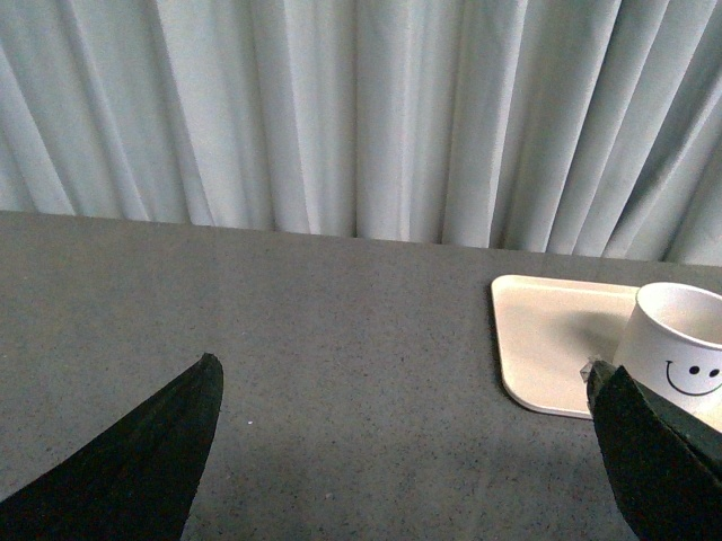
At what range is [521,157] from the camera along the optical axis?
2.019ft

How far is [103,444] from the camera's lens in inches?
2.79

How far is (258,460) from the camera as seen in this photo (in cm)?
35.1

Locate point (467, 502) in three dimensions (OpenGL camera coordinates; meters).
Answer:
(0.077, -0.163, -0.323)

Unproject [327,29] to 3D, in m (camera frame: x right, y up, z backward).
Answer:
(-0.041, 0.306, -0.554)

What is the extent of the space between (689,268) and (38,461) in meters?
0.78

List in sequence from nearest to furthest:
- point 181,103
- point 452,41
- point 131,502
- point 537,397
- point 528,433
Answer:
1. point 131,502
2. point 528,433
3. point 537,397
4. point 452,41
5. point 181,103

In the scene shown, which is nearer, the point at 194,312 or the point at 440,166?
the point at 194,312

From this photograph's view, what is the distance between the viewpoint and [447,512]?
0.32m

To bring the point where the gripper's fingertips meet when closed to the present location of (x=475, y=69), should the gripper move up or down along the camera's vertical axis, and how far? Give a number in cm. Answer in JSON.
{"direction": "up", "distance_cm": 26.6}

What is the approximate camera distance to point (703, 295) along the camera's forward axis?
0.38 m

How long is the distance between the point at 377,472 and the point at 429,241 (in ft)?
1.38

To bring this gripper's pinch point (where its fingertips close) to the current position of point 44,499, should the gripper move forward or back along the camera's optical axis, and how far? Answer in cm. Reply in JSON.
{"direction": "back", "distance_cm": 4.1}

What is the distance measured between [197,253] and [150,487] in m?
0.61

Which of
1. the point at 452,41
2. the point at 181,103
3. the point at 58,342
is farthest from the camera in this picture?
the point at 181,103

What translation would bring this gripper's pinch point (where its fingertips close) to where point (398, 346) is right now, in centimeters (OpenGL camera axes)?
(3.1, -5.1, -37.0)

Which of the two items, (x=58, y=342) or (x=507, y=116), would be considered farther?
(x=507, y=116)

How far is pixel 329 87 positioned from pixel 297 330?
0.33m

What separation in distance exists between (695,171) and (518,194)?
0.710 feet

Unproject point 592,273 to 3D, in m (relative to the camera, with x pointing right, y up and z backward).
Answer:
(0.315, 0.005, -0.607)

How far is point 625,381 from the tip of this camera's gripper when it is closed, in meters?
0.05

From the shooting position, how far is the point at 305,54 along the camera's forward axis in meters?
0.56

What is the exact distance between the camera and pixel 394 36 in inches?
20.53

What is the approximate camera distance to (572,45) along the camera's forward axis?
0.49m

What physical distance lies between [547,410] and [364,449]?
165 millimetres

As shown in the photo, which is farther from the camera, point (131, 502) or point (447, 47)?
point (447, 47)

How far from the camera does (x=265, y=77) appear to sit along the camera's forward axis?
1.873ft
